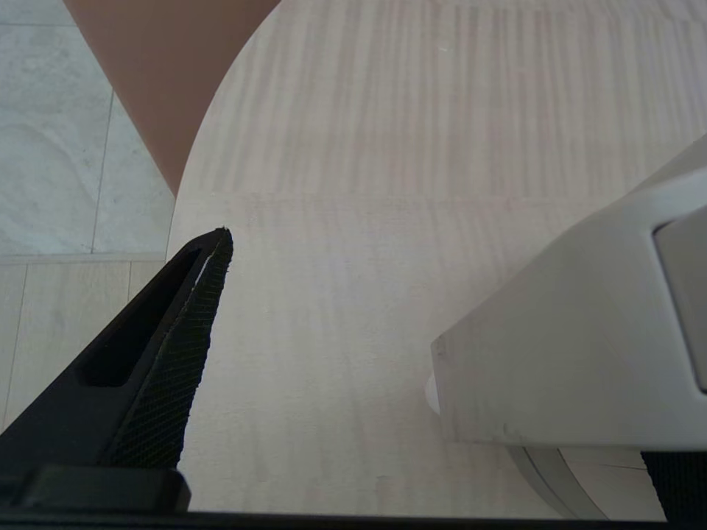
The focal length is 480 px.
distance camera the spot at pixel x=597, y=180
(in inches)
10.2 in
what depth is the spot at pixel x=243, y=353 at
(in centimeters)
21.2 cm
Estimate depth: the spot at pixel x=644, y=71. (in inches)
11.5 in
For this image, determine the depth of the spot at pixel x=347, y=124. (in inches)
10.1 in
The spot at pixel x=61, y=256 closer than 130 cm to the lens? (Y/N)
Y
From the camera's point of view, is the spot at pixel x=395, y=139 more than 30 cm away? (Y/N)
N
